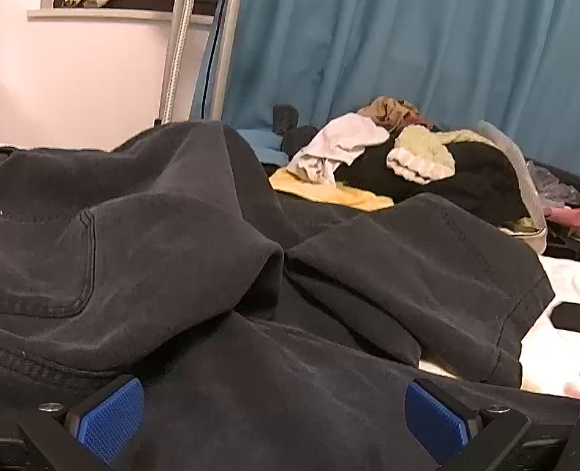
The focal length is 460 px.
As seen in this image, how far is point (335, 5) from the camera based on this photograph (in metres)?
1.337

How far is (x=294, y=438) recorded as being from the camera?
0.201 metres

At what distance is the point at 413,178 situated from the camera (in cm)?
107.7

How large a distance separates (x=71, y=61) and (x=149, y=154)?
1327 millimetres

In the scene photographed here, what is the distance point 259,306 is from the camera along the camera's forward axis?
1.039 ft

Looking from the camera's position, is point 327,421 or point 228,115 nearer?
point 327,421

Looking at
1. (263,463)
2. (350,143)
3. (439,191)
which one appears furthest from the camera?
(350,143)

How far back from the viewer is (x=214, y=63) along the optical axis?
1.104 m

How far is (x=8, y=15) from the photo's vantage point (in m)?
1.316

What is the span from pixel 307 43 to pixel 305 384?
1.353 metres

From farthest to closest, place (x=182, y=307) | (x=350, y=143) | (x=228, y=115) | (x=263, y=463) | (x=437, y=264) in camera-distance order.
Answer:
(x=228, y=115) > (x=350, y=143) > (x=437, y=264) > (x=182, y=307) > (x=263, y=463)

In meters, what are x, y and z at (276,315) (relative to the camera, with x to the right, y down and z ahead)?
(-0.010, 0.057, 0.331)

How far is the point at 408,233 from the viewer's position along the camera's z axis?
0.431 m

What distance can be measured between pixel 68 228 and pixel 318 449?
0.827 feet

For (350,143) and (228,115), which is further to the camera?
(228,115)

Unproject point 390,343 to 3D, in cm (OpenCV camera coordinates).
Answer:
(7.0, 7.5, 31.1)

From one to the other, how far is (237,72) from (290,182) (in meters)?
0.491

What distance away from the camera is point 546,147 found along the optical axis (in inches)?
59.95

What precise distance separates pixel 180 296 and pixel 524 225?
3.757 feet

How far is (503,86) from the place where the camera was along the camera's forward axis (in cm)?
143.3

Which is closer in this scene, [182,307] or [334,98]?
[182,307]

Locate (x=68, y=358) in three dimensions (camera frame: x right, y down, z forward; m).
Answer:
(-0.100, 0.054, 0.186)

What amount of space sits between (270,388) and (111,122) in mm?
1500
